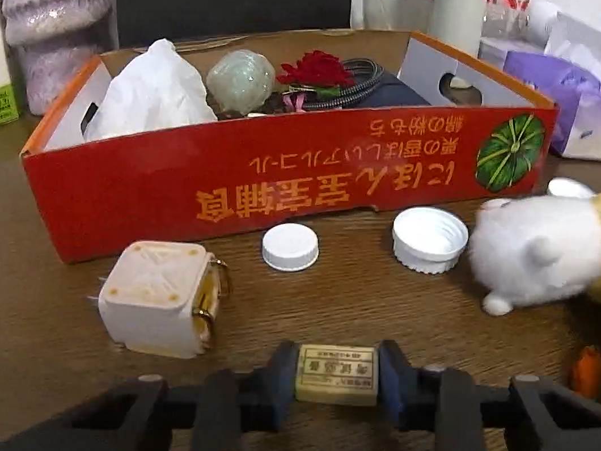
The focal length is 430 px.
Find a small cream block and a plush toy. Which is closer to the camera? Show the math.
Small cream block: at (337, 370), depth ≈ 15.4 cm
Plush toy: at (571, 259), depth ≈ 17.5 cm
Compare the depths: 15.4 < 17.5
Closer to the camera: small cream block
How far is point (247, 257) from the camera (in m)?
0.22
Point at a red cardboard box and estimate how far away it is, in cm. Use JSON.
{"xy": [288, 202], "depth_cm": 22.9}
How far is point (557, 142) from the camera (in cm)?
34.8
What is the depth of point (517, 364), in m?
0.17
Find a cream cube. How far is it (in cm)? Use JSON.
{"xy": [155, 299], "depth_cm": 15.2}
